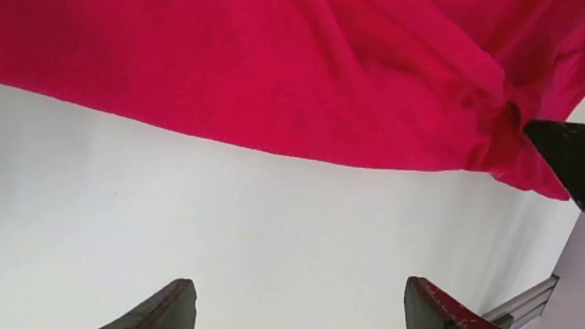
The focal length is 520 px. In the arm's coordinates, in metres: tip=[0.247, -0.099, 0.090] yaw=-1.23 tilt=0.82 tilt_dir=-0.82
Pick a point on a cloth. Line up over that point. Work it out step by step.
Cloth: at (366, 37)
Going straight down, the gripper lands at: (147, 189)
Offset right in the picture ~ 0.108 m
Offset up in the picture ~ 0.040 m
Picture right, in the arm's axes = (cos(yaw), sin(yaw)) = (cos(-1.23), sin(-1.23)) = (0.334, -0.942)
Picture up, in the arm's axes = (-sin(yaw), cos(yaw)) = (0.942, 0.334)
Move = offset right * picture right + offset up * picture up = 0.108 * (0.334, -0.942) + 0.040 * (0.942, 0.334) = (0.074, -0.088) m
Goal = tip + move = (0.247, -0.099) + (0.074, -0.088) = (0.321, -0.187) m
Length of the move = sqrt(0.074**2 + (-0.088)**2) = 0.115 m
Lined up before the move (within 0.02 m)? 0.115 >= 0.02, so no
